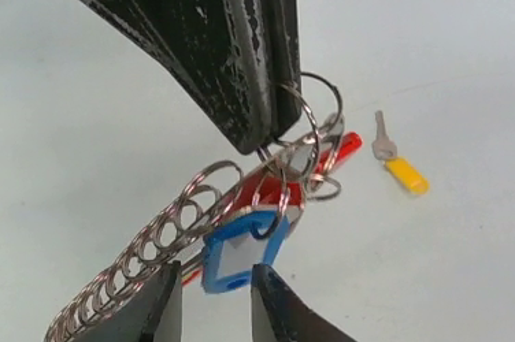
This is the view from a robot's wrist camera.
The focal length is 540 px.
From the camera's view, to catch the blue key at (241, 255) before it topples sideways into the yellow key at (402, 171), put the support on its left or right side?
right
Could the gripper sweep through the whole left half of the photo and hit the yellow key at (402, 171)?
no
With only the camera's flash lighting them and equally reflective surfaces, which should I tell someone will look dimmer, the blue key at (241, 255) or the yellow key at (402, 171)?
the yellow key
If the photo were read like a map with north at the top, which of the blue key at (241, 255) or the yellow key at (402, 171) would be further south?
the blue key
